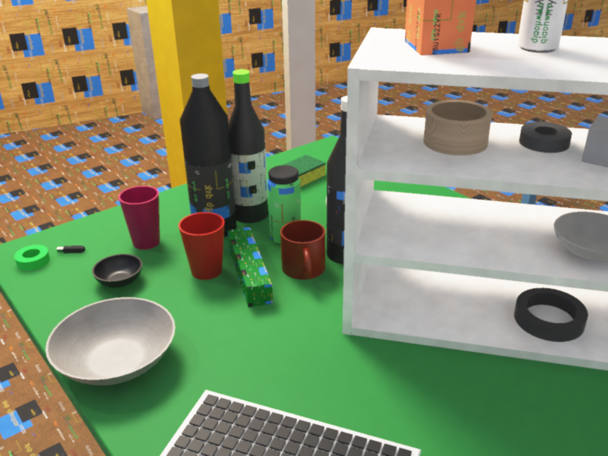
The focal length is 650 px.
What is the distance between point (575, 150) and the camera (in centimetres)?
90.6

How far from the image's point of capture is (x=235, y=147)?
1231 millimetres

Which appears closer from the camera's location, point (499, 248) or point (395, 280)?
point (499, 248)

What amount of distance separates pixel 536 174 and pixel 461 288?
301 mm

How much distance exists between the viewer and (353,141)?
84.4 centimetres

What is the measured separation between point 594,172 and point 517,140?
131 millimetres

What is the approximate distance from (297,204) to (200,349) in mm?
346

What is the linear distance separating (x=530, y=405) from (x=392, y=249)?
283 millimetres

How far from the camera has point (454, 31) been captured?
83.0cm

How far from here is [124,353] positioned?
3.199ft

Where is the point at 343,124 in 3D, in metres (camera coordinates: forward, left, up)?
(1.068, -0.066, 0.172)

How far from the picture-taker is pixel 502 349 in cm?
95.8

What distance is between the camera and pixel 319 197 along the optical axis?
4.611 feet

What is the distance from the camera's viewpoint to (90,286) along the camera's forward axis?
1132 millimetres

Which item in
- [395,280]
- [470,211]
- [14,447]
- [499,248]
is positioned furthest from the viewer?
[14,447]

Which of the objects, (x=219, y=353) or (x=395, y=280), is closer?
(x=219, y=353)

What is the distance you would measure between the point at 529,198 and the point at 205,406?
2.276 m

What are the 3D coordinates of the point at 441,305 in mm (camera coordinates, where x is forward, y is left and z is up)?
(1046, -223, -126)

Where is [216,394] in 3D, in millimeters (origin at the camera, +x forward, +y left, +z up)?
(886, 119, -228)

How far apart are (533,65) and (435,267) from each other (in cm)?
29.7

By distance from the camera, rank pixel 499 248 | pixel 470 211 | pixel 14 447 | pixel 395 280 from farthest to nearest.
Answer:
pixel 14 447 → pixel 395 280 → pixel 470 211 → pixel 499 248

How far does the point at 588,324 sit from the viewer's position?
3.284 ft
